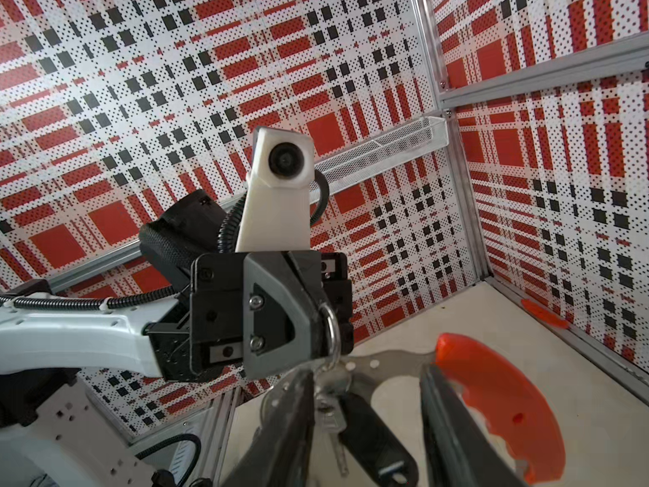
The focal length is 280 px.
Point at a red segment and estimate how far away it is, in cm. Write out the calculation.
Location: (53, 241)
Edge pixels: (44, 256), (72, 236)
Span in pixels = √((72 − 44)² + (256 − 236)²) = 34 px
Physical span ≈ 6.9 cm
Distance from the camera = focal length × physical span / span in pixels = 280 × 6.9 / 34 = 56.8 cm
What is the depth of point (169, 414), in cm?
73.4
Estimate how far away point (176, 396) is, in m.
0.726
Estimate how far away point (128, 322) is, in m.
0.266
